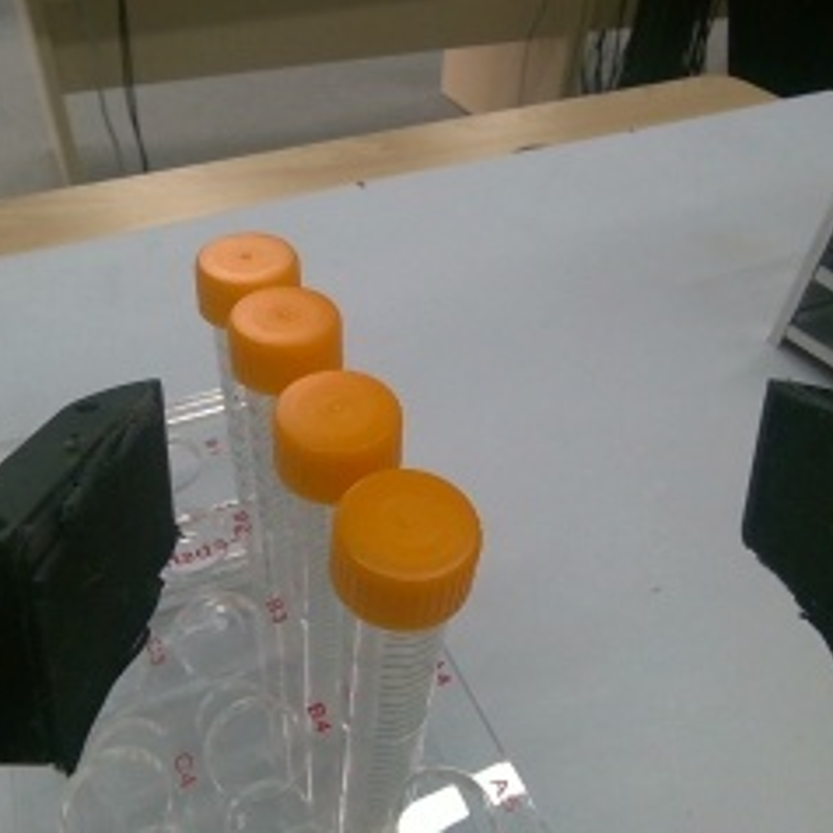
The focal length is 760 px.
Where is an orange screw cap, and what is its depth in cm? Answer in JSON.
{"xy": [285, 316], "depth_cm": 13.6}
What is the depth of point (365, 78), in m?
2.422
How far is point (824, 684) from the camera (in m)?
0.218
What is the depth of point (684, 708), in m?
0.211
